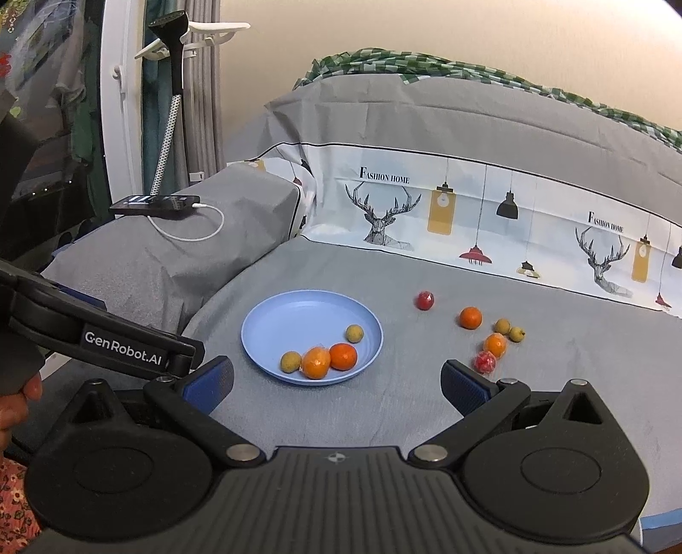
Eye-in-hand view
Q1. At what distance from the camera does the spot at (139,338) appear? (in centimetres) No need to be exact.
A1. 11 centimetres

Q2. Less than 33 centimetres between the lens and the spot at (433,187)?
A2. nope

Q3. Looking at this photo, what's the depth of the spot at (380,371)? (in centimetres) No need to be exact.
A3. 41 centimetres

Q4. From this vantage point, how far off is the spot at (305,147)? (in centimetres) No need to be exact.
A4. 79 centimetres

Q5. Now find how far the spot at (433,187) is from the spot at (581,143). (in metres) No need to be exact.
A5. 0.43 metres

